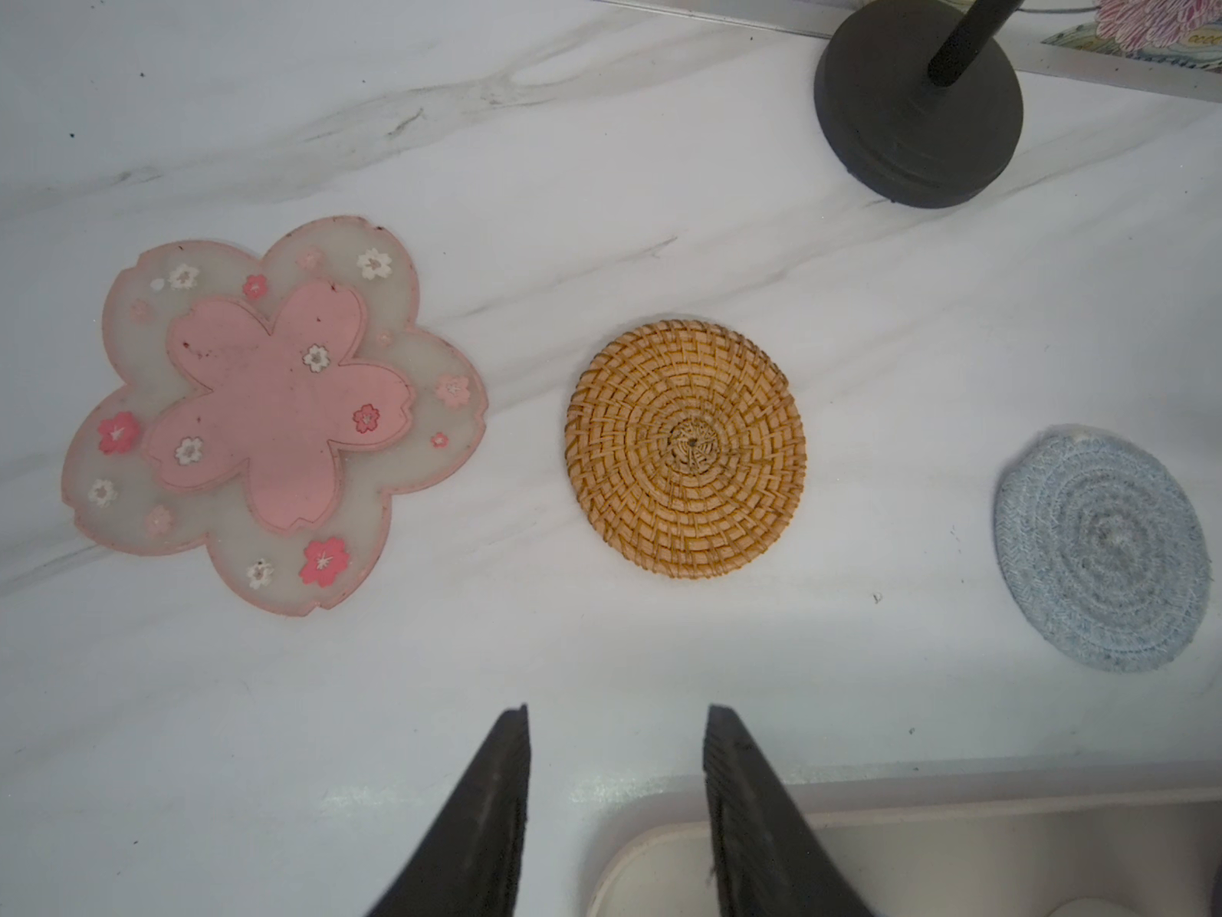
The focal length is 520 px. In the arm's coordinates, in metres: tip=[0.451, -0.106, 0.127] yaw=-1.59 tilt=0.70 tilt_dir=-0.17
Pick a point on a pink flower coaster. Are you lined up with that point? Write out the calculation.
Pink flower coaster: at (292, 407)
Spot straight below the gripper: (576, 653)
Gap right in the picture ~ -0.117 m
Gap up in the picture ~ 0.091 m
Picture right, in the arm's axes = (cos(yaw), sin(yaw)) = (cos(-1.59), sin(-1.59)) = (-0.019, -1.000)
Picture up, in the arm's axes = (-sin(yaw), cos(yaw)) = (1.000, -0.019)
Move = gap right * picture right + gap up * picture up = -0.117 * (-0.019, -1.000) + 0.091 * (1.000, -0.019) = (0.093, 0.115) m
Goal = tip + move = (0.451, -0.106) + (0.093, 0.115) = (0.544, 0.009) m
Length of the move = sqrt(0.093**2 + 0.115**2) = 0.148 m
Lined up (within 0.02 m)? 0.148 >= 0.02, so no
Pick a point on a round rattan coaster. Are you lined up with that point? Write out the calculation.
Round rattan coaster: at (685, 442)
Spot straight below the gripper: (576, 653)
Gap right in the picture ~ 0.045 m
Gap up in the picture ~ 0.081 m
Picture right, in the arm's axes = (cos(yaw), sin(yaw)) = (cos(-1.59), sin(-1.59)) = (-0.019, -1.000)
Picture up, in the arm's axes = (-sin(yaw), cos(yaw)) = (1.000, -0.019)
Move = gap right * picture right + gap up * picture up = 0.045 * (-0.019, -1.000) + 0.081 * (1.000, -0.019) = (0.080, -0.047) m
Goal = tip + move = (0.451, -0.106) + (0.080, -0.047) = (0.531, -0.153) m
Length of the move = sqrt(0.080**2 + (-0.047)**2) = 0.093 m
Lined up (within 0.02 m)? 0.093 >= 0.02, so no
